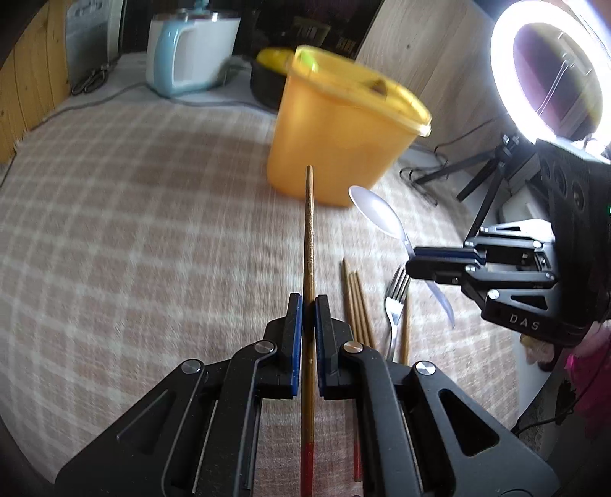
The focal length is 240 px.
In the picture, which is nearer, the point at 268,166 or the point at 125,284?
the point at 125,284

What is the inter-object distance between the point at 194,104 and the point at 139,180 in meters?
0.180

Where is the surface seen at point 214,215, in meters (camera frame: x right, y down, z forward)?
(-0.088, -0.025, 0.212)

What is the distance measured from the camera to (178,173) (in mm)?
222

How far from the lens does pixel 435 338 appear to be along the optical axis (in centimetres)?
22.5

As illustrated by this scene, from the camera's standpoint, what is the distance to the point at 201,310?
16.5 cm

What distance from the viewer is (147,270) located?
0.532 feet

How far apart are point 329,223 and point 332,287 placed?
0.074 m

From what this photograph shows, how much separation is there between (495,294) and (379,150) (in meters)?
0.154

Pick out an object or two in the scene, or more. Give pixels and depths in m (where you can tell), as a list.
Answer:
- metal fork [395,302]: 0.232 m
- wooden chopstick [309,229]
- ring light [550,69]
- spoon [376,210]: 0.160 m
- blue-and-white kettle [187,54]
- checked tablecloth [134,237]: 0.170 m

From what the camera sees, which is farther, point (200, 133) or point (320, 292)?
point (200, 133)

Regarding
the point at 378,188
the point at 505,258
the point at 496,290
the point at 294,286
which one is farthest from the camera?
the point at 378,188

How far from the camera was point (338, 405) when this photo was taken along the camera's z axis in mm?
159

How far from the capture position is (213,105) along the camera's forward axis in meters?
0.309

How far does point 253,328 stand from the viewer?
0.173 metres

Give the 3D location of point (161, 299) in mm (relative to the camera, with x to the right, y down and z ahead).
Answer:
(-115, 45, 156)

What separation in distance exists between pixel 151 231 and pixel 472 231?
0.445 metres

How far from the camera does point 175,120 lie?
264 mm
